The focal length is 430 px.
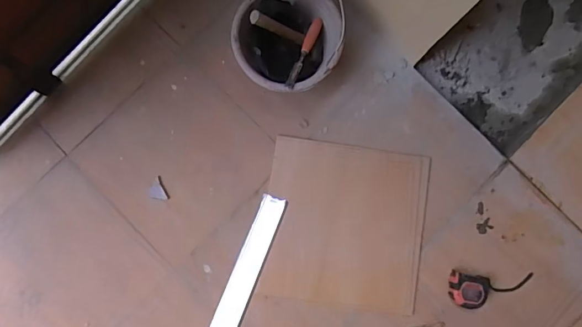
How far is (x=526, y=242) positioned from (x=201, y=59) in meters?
0.952

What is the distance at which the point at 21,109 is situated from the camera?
42.73 inches

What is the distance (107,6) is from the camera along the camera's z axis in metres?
1.055

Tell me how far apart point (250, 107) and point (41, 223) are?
1.993ft

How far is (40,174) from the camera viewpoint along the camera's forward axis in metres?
1.076

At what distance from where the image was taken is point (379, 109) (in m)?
1.088

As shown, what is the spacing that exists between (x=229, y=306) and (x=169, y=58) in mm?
823

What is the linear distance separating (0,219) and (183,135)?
0.505 metres

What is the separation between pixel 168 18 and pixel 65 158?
44.5cm

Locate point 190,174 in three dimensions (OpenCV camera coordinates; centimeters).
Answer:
(-25.4, 2.7, 108.3)

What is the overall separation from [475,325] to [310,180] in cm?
54.8

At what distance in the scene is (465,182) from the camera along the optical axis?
1.105m

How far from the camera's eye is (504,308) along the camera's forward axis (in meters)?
1.071

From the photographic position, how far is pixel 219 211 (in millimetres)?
1067

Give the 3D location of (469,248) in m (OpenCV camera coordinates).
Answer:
(0.454, 0.217, 1.086)

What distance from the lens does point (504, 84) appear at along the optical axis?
114.9 centimetres

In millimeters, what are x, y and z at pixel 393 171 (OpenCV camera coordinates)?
(257, 20, 1072)

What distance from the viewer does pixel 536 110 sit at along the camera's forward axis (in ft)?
3.725
